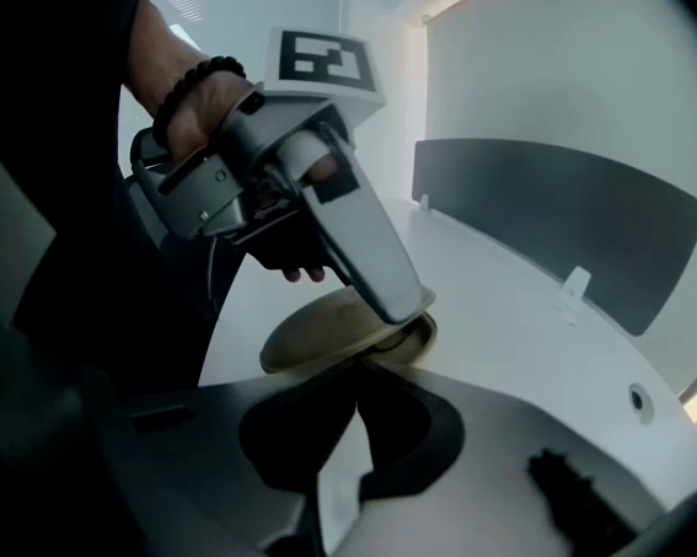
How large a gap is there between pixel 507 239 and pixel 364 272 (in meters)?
0.44

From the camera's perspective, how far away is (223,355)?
184 millimetres

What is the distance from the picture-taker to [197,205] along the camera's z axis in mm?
100

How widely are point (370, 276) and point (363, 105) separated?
0.381ft

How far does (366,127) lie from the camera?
70.8 centimetres

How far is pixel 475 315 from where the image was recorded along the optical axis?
221 mm

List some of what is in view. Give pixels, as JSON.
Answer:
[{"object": "case", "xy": [314, 335]}]

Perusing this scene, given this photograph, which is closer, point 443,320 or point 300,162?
point 300,162

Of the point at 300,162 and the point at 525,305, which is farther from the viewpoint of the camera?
the point at 525,305

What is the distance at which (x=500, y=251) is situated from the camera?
1.160 ft

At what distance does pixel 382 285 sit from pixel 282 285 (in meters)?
0.21

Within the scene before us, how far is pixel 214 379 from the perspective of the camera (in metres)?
0.16

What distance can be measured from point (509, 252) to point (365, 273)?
442 mm

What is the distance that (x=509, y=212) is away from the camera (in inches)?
12.60

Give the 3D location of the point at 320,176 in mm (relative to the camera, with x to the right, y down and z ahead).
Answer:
(-18, -62, 103)

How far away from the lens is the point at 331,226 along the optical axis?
0.11 meters

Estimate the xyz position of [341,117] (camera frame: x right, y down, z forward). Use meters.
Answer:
(-0.006, -0.110, 0.101)

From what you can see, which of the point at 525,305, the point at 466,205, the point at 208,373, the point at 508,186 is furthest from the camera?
the point at 466,205
